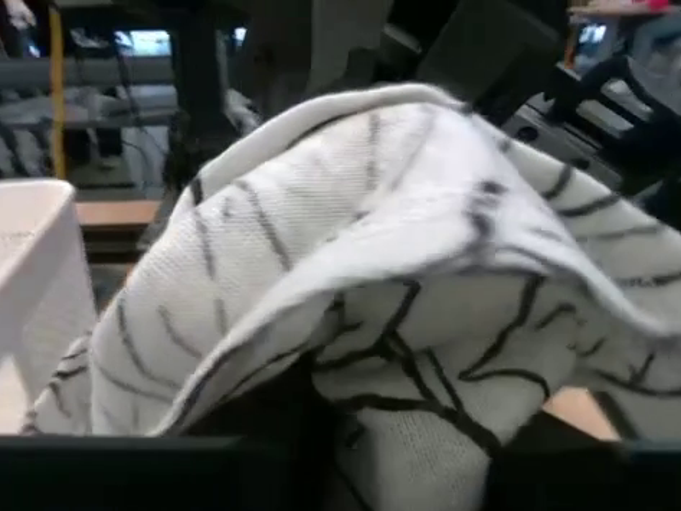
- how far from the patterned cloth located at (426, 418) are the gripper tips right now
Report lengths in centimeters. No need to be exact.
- 4 cm from the fingertips.
